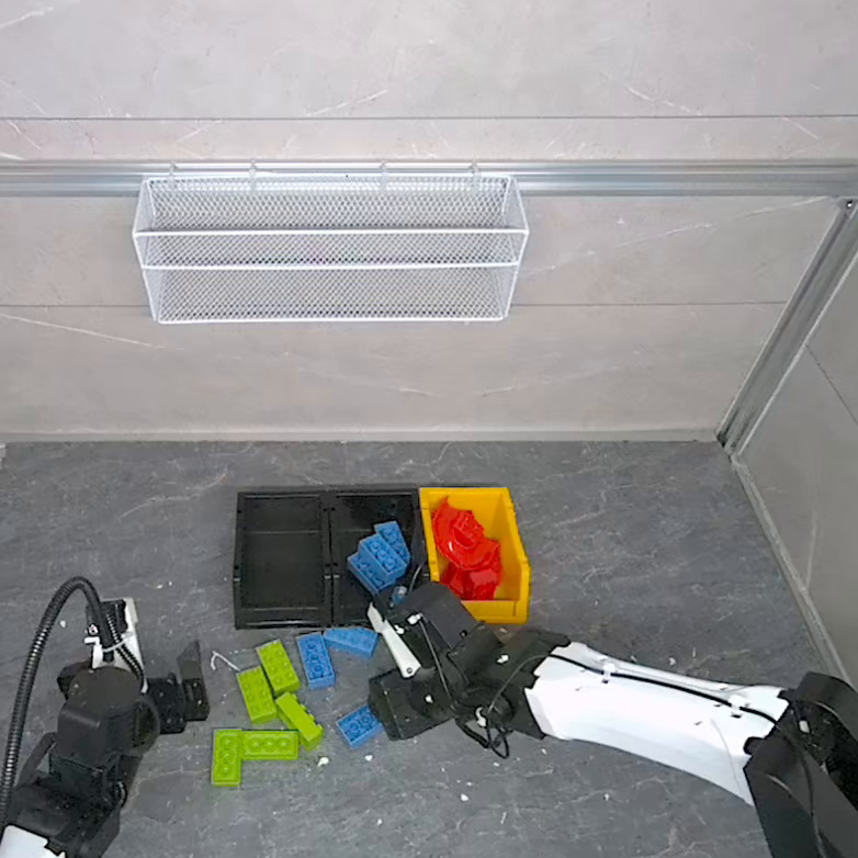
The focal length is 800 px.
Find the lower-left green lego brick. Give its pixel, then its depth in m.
(226, 745), 0.920 m
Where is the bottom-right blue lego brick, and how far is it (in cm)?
(390, 533), 108.5 cm
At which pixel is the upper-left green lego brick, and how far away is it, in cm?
(261, 706), 93.5 cm
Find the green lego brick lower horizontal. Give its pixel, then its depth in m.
(253, 745), 0.914 m
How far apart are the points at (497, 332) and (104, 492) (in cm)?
61.0
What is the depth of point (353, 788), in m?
0.89
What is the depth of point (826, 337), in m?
1.08
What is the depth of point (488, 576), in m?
1.00
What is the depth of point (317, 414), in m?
1.24
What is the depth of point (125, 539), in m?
1.11
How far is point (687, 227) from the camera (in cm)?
100.2
